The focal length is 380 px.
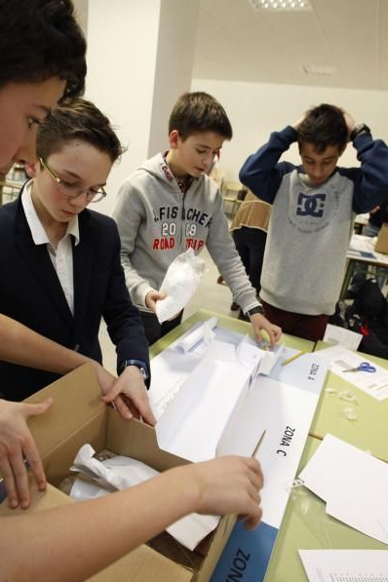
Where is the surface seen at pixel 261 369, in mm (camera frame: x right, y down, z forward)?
(192, 223, 1077)

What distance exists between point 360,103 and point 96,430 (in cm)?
841

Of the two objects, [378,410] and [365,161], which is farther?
[365,161]

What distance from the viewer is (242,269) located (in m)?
1.50

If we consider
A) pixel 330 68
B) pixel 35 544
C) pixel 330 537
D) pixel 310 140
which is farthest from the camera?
pixel 330 68

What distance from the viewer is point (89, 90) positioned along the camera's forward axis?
2626 mm

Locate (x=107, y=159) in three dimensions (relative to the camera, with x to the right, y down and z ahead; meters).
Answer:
(-0.21, -0.32, 0.89)

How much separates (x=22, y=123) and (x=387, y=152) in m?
1.43

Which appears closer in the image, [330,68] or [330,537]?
[330,537]

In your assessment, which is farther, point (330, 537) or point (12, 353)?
point (12, 353)

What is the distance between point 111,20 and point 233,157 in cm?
649

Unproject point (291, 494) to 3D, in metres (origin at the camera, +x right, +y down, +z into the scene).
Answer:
(0.19, 0.40, 0.74)

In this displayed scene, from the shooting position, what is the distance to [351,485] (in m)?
0.78

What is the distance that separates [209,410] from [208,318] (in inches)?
27.5

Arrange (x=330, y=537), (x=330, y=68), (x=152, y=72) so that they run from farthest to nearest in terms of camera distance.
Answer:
(x=330, y=68)
(x=152, y=72)
(x=330, y=537)

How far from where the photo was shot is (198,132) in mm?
1278

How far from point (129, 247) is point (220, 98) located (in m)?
8.29

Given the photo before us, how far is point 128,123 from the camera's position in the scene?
2.62 metres

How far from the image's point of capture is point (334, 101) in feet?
24.7

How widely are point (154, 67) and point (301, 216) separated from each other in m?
1.63

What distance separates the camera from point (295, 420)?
928mm

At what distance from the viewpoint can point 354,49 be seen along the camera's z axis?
4.74 metres

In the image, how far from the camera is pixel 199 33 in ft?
15.9
